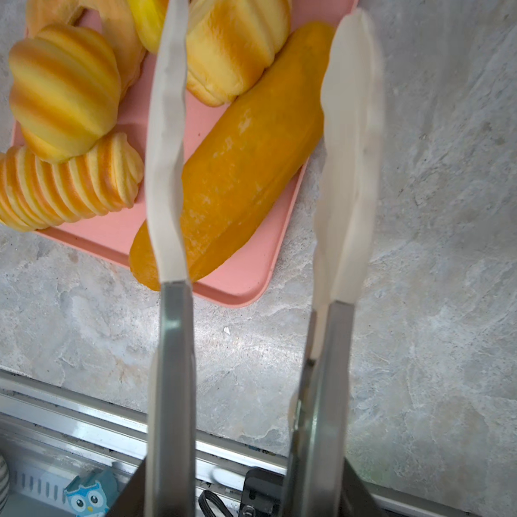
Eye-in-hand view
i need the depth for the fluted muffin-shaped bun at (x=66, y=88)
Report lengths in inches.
7.4 in
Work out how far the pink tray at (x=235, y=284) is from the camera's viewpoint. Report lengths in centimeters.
25.9 cm
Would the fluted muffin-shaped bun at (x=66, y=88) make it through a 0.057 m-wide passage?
no
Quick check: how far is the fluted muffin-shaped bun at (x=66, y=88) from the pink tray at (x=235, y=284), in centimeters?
17.6 cm
